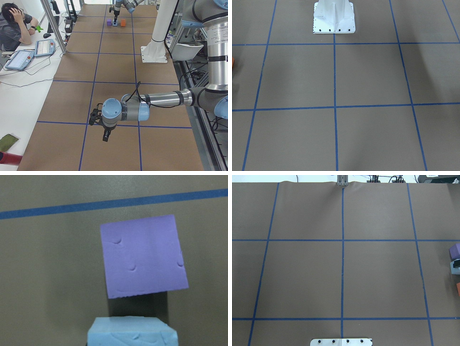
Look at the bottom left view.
Q1. need width of the purple block at (x=142, y=257)
I need it in mm. Roughly is fine. Tell me briefly.
A1. The purple block at (x=142, y=257) has a width of 60 mm.

Q2. At what distance from the camera does the purple block at (x=142, y=257) appear? I need it in mm. Roughly is fine. Answer in a sentence.
A2. From the look of it, the purple block at (x=142, y=257) is 127 mm from the camera.

Q3. For this image, determine the depth of the blue block at (x=132, y=331). I need it in mm. Roughly is fine. Answer in a sentence.
A3. From the lens, the blue block at (x=132, y=331) is about 119 mm away.

